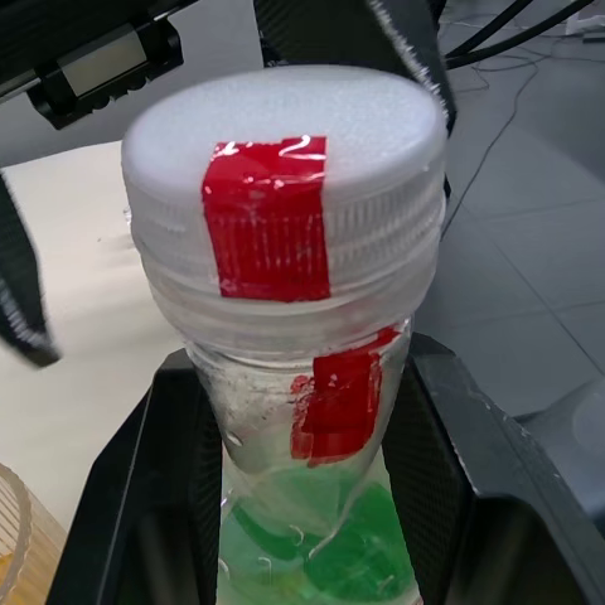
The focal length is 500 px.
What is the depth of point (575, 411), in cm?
36.2
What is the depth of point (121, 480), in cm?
6.0
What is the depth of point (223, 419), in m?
0.07
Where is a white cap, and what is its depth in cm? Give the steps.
Pixel: (381, 122)
Edges: (133, 214), (444, 204)
Apparent size = √((444 − 133)² + (214 − 204)²) = 311 px
Physical size ≈ 3.5 cm
Distance from the camera = focal length × physical size / apparent size = 500 × 3.5 / 311 = 5.6 cm
